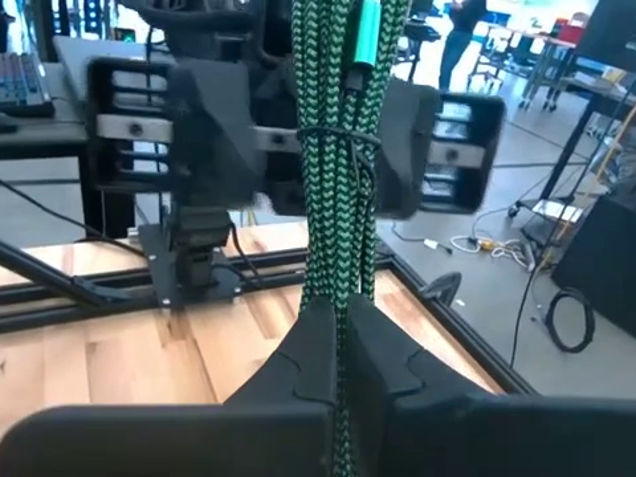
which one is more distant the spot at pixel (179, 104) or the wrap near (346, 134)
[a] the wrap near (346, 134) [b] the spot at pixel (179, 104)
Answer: [b] the spot at pixel (179, 104)
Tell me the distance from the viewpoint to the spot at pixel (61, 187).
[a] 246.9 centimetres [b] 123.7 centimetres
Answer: [a] 246.9 centimetres
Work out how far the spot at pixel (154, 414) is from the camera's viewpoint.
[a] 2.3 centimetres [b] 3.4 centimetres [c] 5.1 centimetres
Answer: [b] 3.4 centimetres
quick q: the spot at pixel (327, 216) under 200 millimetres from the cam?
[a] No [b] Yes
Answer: [b] Yes
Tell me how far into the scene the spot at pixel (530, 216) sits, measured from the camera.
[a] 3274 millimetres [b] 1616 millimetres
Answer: [a] 3274 millimetres
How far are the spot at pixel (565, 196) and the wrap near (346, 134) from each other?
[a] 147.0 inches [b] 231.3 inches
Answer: [a] 147.0 inches
